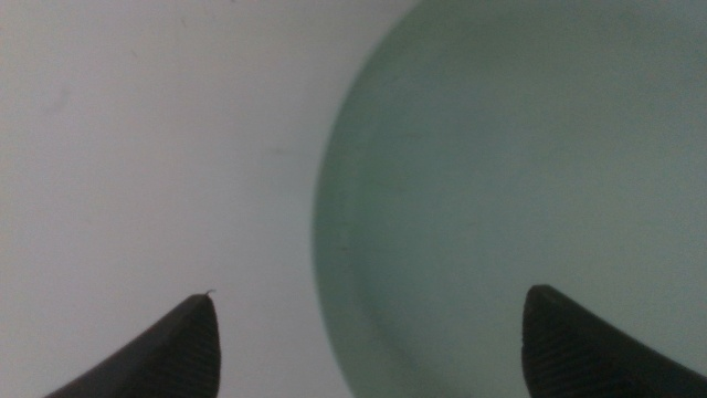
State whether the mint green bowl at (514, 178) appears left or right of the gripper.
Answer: right
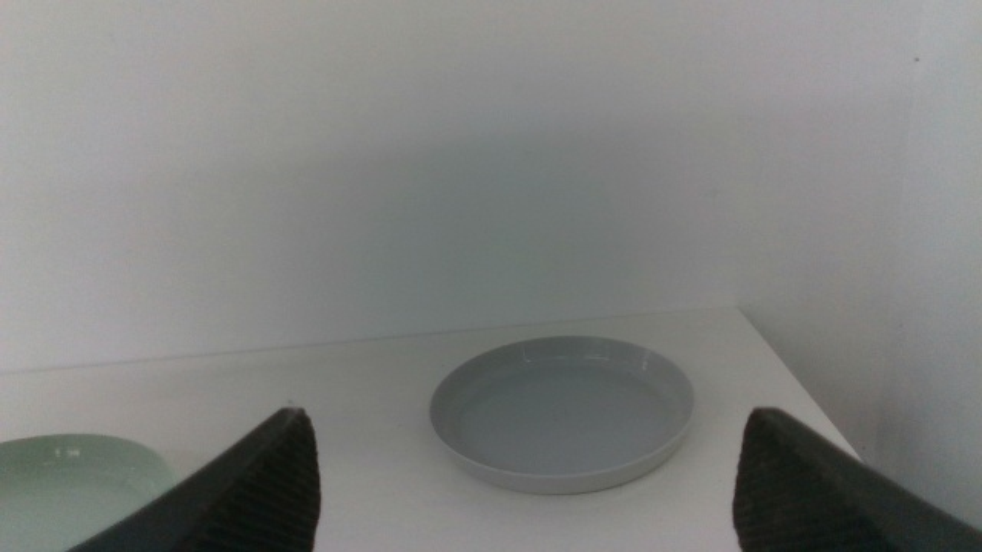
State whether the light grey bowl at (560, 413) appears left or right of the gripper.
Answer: right
